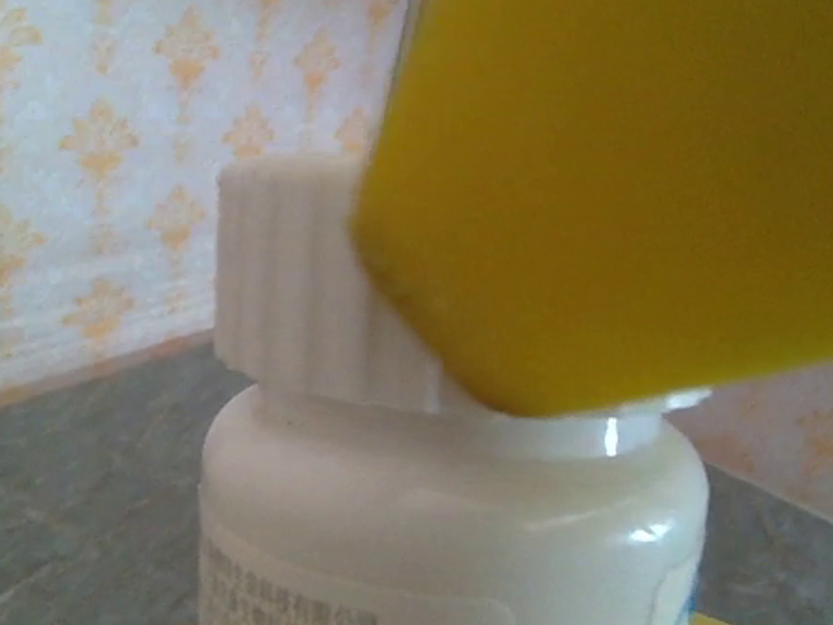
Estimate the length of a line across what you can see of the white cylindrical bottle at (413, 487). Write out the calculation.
Actual size: about 4.3 cm
Edge pixels: (201, 487), (707, 487)
Size in the image = 707 - 201 = 506 px
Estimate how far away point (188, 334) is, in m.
0.62
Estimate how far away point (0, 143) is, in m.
0.43
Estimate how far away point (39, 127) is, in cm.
44.6
